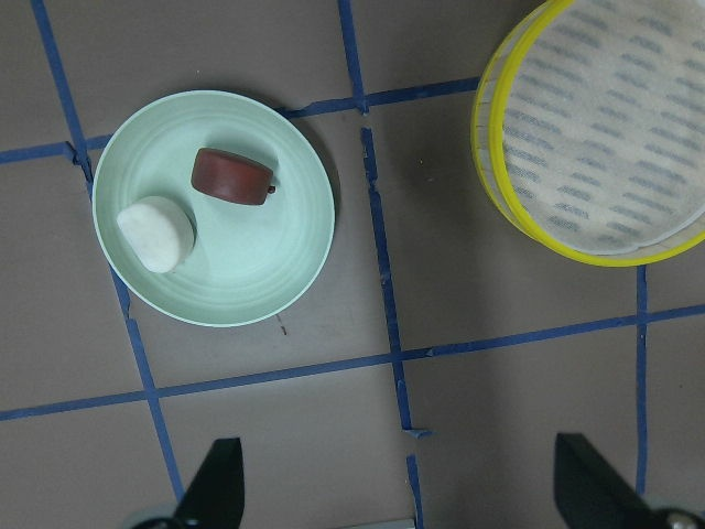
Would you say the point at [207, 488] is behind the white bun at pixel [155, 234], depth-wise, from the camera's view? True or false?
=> False
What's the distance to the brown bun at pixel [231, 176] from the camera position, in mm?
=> 400
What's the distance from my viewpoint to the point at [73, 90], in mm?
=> 422
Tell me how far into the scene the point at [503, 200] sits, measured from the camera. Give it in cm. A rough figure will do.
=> 40
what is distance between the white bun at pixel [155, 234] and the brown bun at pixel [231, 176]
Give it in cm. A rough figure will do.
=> 8
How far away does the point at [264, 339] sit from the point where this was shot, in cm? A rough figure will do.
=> 49
